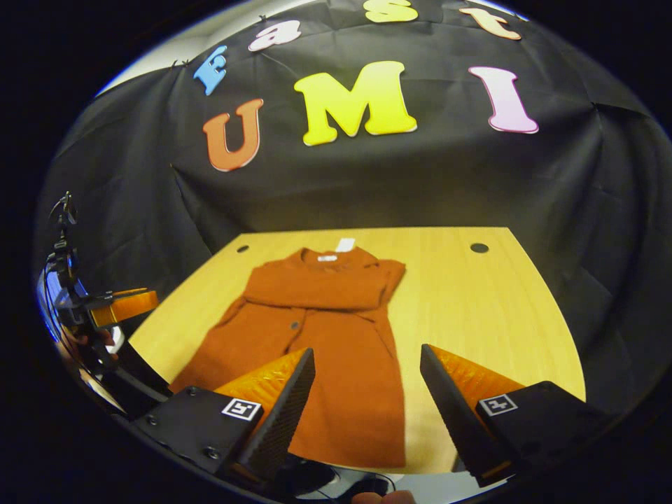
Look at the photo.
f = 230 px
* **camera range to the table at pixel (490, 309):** 35.0 cm.
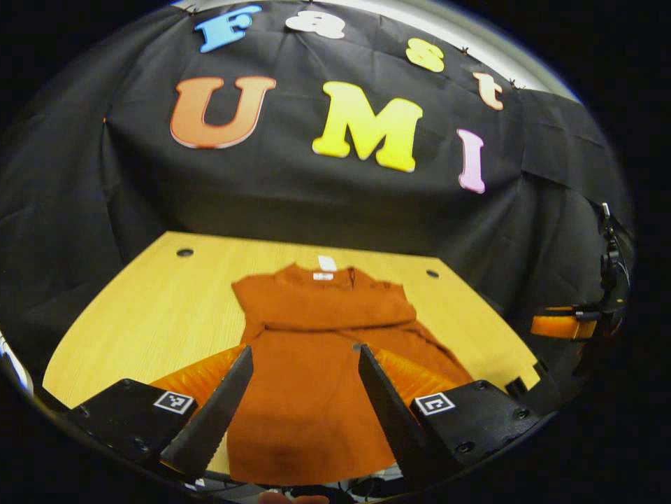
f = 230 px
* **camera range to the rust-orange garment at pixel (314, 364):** 30.6 cm.
